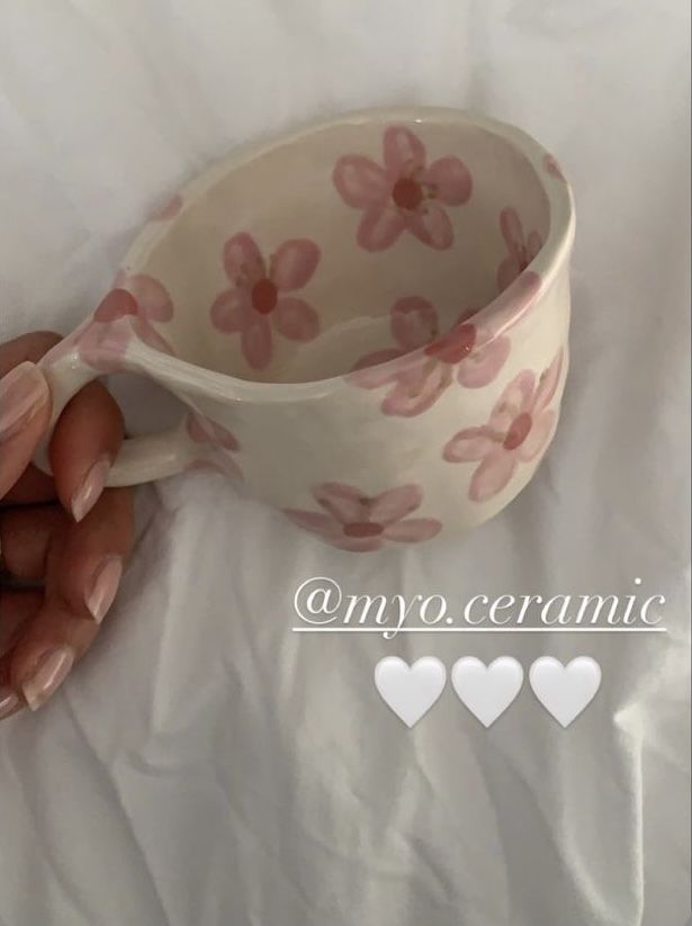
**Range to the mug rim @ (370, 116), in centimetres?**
About 42.1 centimetres.

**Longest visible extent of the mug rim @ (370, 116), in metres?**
0.107 metres, roughly.

